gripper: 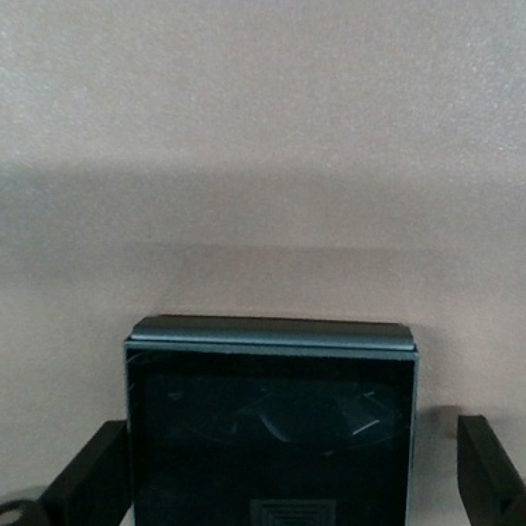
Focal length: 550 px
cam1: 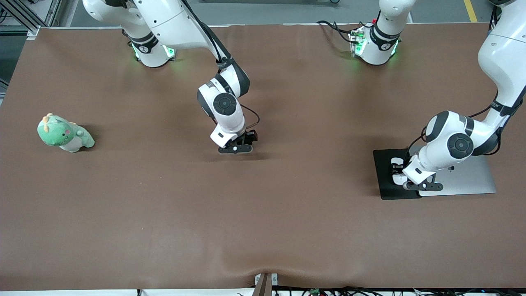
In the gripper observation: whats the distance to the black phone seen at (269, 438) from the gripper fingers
3.1 cm.
